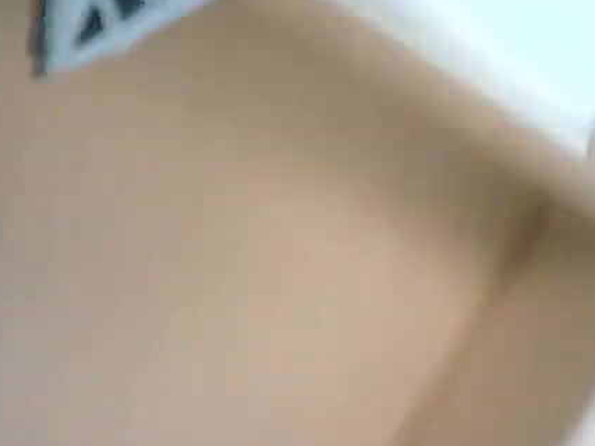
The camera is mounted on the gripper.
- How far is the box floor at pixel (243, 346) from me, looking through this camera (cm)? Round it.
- Close to 14 cm.
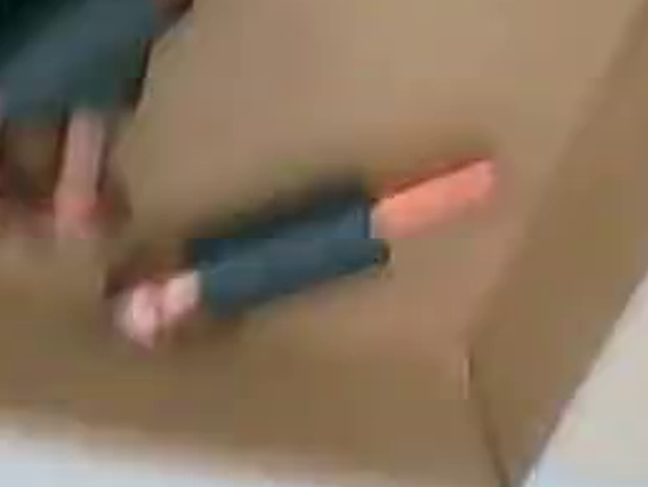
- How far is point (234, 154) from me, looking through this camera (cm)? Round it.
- Close to 33 cm.
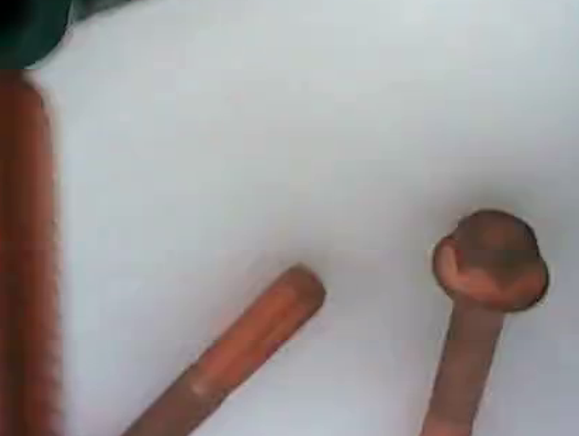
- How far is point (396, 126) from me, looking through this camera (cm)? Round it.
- Close to 12 cm.
